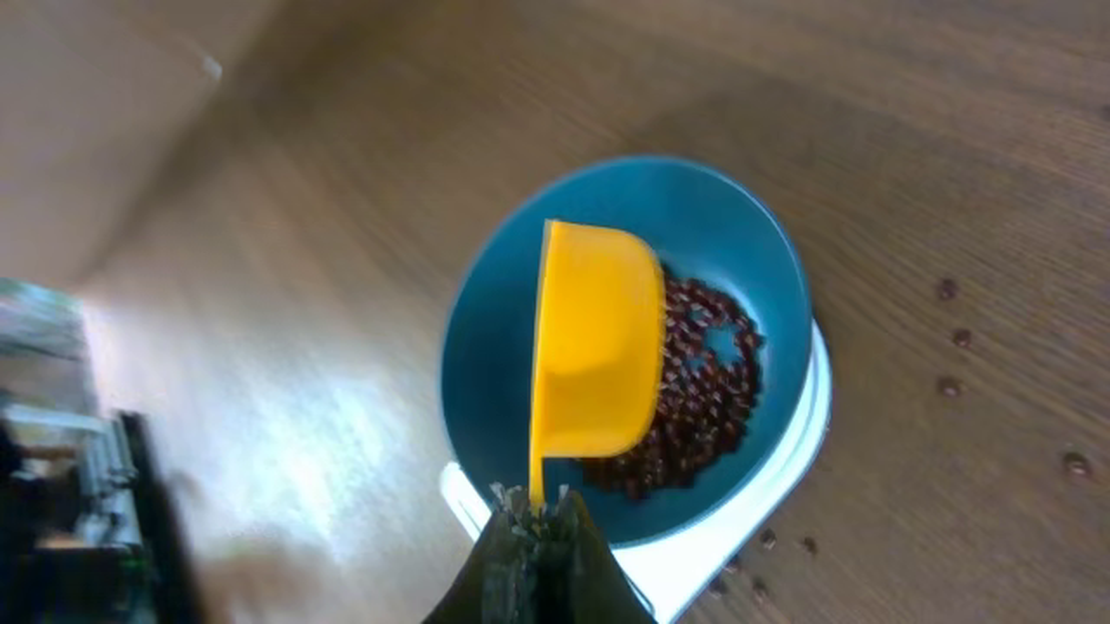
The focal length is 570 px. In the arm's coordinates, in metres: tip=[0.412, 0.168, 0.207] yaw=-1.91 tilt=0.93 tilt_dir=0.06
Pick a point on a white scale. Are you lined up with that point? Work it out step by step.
White scale: at (696, 552)
Where the gripper would land if lowered vertically: (754, 536)
Error right in the picture ≈ -0.026 m
Error up in the picture ≈ -0.006 m
Picture right, in the arm's axes = (cos(yaw), sin(yaw)) = (cos(-1.91), sin(-1.91)) = (-0.333, -0.943)
Picture up, in the arm's axes = (-sin(yaw), cos(yaw)) = (0.943, -0.333)
Move = error right × picture right + error up × picture up = -0.026 × (-0.333, -0.943) + (-0.006) × (0.943, -0.333) = (0.003, 0.027) m
Target = tip + move = (0.412, 0.168) + (0.003, 0.027) = (0.415, 0.195) m
Distance to move = √(0.003² + 0.027²) = 0.027 m
Lined up (within 0.02 m)? 0.027 ≥ 0.02, so no
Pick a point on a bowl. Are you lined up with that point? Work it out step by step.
Bowl: at (656, 196)
Where the gripper would land if lowered vertically: (754, 536)
Error right in the picture ≈ -0.013 m
Error up in the picture ≈ 0.149 m
Picture right, in the arm's axes = (cos(yaw), sin(yaw)) = (cos(-1.91), sin(-1.91)) = (-0.333, -0.943)
Picture up, in the arm's axes = (-sin(yaw), cos(yaw)) = (0.943, -0.333)
Move = error right × picture right + error up × picture up = -0.013 × (-0.333, -0.943) + 0.149 × (0.943, -0.333) = (0.145, -0.037) m
Target = tip + move = (0.412, 0.168) + (0.145, -0.037) = (0.557, 0.131) m
Distance to move = √(0.145² + (-0.037)²) = 0.150 m
Lined up (within 0.02 m)? 0.150 ≥ 0.02, so no
